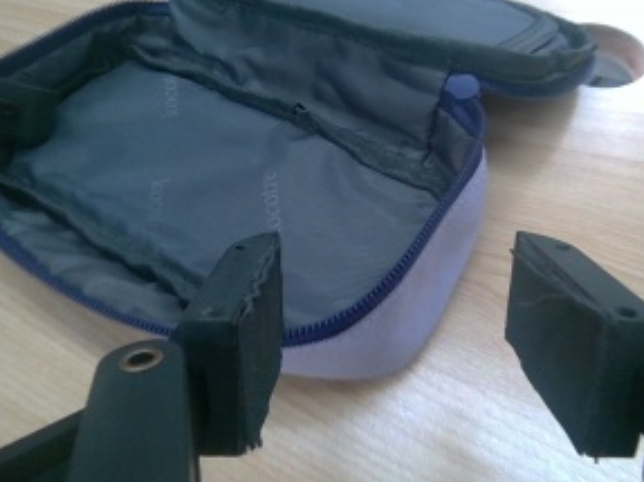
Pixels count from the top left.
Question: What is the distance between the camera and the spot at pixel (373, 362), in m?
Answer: It's 0.153 m away.

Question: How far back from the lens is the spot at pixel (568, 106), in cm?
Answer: About 21.5 cm.

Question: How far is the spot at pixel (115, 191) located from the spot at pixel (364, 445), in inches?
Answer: They're about 5.7 in apart.

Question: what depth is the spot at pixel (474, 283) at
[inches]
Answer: The spot at pixel (474, 283) sits about 6.9 in away.

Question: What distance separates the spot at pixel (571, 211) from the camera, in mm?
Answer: Close to 186 mm.

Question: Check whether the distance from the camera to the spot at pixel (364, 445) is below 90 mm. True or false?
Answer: false

